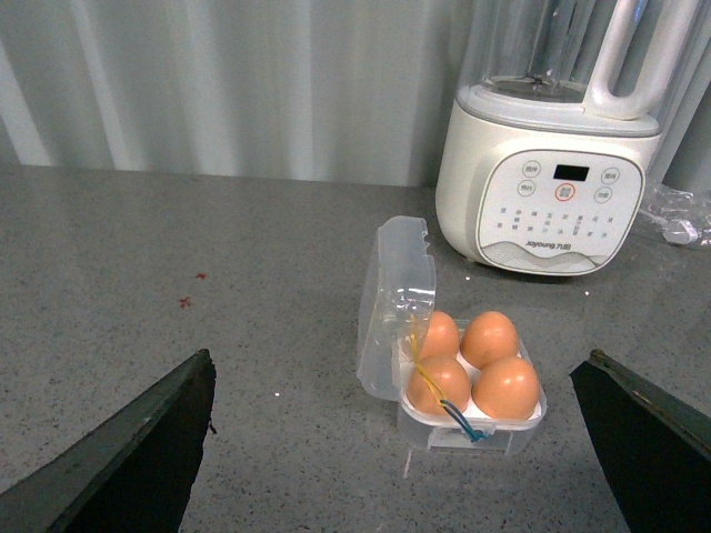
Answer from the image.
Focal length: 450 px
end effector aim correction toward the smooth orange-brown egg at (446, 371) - Right by 50 mm; down by 128 mm.
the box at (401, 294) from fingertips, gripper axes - Right by 17 mm; down by 63 mm; forward by 128 mm.
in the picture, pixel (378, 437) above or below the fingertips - Below.
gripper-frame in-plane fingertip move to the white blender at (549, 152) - Right by 170 mm; down by 37 mm.
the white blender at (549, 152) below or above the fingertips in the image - Above.
